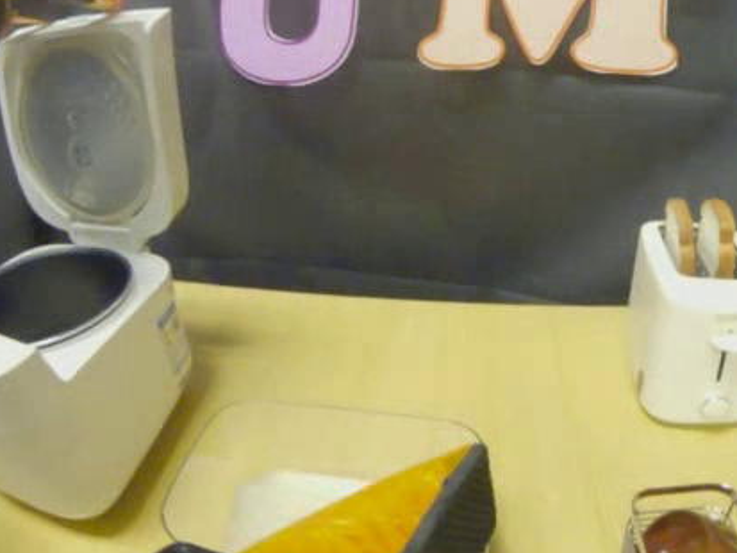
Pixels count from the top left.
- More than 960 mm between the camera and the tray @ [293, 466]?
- No
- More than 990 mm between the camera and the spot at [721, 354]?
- No
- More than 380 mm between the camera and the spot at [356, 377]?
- Yes
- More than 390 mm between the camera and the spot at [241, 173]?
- Yes
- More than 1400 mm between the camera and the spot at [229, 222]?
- No
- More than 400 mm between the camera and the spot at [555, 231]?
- Yes
